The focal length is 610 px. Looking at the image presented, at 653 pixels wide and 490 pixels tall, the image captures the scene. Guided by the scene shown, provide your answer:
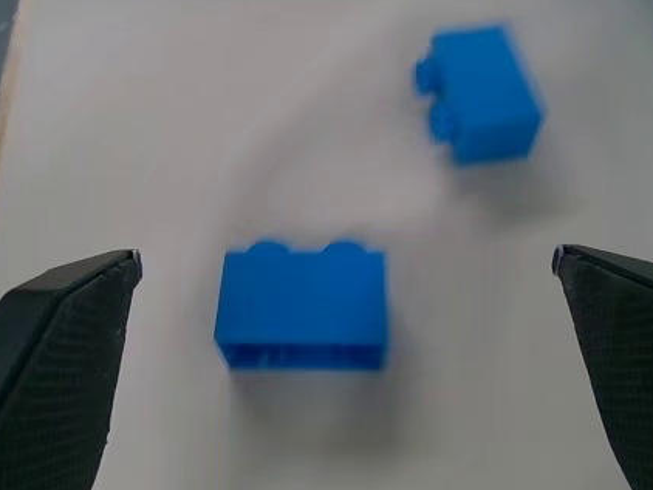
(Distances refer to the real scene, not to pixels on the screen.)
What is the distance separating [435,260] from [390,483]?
1.91 inches

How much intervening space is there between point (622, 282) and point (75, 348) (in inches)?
2.83

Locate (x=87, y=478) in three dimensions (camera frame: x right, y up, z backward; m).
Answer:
(-0.030, -0.029, -0.078)

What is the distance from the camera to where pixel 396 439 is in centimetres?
11.9

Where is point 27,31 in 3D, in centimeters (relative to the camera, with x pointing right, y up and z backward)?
(-9.0, 6.4, -17.8)

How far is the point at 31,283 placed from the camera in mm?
78

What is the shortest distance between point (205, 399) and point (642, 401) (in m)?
0.079

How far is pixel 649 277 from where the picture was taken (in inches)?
3.11

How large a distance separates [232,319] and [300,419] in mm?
25

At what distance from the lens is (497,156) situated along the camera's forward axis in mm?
150

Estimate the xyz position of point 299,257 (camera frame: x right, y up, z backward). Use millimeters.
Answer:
(-5, -2, -123)

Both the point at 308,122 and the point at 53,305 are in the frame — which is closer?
the point at 53,305

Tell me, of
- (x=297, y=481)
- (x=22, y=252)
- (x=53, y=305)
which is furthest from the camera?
(x=22, y=252)

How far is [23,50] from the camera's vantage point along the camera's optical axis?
17.4cm

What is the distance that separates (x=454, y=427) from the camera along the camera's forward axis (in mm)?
119

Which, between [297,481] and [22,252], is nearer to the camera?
[297,481]

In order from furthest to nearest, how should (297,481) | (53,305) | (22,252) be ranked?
1. (22,252)
2. (297,481)
3. (53,305)

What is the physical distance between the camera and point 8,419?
0.060 metres

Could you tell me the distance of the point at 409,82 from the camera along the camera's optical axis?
167mm

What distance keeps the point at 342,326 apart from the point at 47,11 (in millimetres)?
148

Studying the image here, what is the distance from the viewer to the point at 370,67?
0.171 m

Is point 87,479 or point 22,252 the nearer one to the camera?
point 87,479
